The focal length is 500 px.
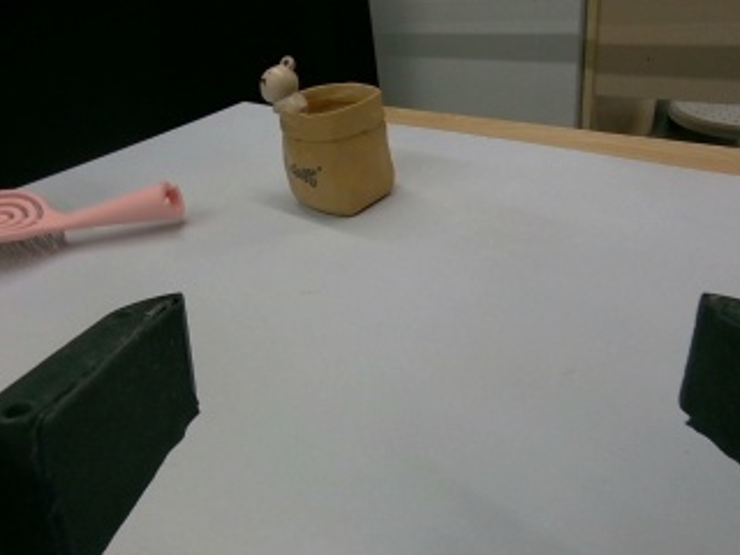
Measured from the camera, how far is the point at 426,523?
6.73 inches

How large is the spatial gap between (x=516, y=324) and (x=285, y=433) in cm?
12.0

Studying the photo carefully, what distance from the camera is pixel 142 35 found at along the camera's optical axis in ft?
4.012

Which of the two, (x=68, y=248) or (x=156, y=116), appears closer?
(x=68, y=248)

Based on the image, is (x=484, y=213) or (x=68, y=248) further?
(x=68, y=248)

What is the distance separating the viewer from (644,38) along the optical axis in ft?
4.067

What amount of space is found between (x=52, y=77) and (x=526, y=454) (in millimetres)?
1299

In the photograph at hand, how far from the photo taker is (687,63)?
120.9cm

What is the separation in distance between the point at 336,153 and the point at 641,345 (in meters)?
0.221

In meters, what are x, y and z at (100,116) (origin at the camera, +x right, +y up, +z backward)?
(-0.638, 0.382, -1.213)

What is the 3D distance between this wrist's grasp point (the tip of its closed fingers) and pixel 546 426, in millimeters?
112

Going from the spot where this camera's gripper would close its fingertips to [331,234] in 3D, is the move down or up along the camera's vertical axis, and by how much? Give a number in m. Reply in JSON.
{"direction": "up", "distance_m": 0.036}

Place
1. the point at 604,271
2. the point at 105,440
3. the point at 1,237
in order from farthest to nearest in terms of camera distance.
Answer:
1. the point at 1,237
2. the point at 604,271
3. the point at 105,440

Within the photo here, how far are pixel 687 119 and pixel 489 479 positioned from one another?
1.942 m

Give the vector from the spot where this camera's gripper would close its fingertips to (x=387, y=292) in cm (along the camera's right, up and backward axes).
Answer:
(-0.3, -0.2, -17.3)

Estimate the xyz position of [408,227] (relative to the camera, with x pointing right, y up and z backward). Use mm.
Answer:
(26, 34, -341)

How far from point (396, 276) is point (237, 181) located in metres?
0.235

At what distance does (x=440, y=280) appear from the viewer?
285 millimetres

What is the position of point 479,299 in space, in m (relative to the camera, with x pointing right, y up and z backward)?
(0.059, -0.012, -0.266)

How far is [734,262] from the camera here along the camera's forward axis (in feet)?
0.831

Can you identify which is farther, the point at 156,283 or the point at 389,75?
the point at 389,75

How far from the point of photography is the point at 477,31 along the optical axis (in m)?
1.490

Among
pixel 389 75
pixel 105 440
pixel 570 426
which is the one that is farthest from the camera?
pixel 389 75

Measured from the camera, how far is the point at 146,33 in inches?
48.33

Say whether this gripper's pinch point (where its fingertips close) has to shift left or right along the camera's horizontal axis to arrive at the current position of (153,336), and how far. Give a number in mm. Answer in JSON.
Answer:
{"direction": "left", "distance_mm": 47}

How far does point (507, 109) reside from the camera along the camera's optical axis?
1557 mm

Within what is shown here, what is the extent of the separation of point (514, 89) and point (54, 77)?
1.201m
